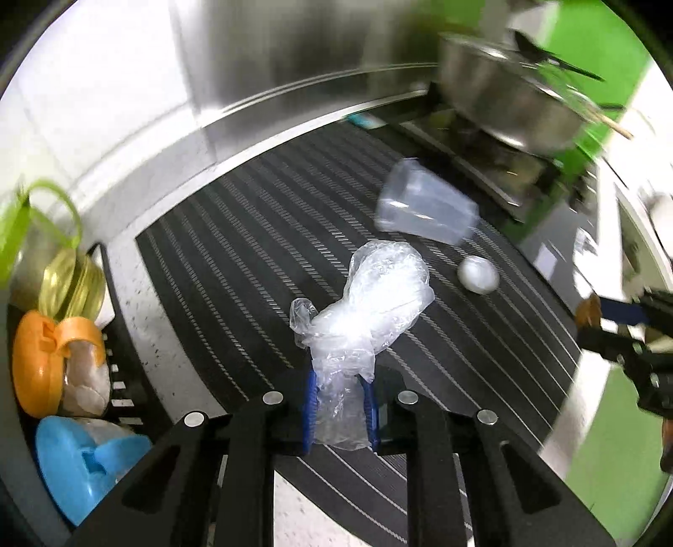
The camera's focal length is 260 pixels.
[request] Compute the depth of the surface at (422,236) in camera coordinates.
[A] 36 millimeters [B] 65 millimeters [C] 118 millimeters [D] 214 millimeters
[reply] [D]
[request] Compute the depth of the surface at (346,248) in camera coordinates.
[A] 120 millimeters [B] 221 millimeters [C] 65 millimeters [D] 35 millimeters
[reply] [B]
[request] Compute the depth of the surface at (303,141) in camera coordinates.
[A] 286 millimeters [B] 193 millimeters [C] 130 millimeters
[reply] [A]
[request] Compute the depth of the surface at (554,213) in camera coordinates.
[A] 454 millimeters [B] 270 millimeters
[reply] [B]
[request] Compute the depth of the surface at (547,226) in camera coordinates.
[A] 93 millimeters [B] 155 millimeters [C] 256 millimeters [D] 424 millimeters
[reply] [C]
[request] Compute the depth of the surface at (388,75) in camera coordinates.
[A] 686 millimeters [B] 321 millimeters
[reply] [B]
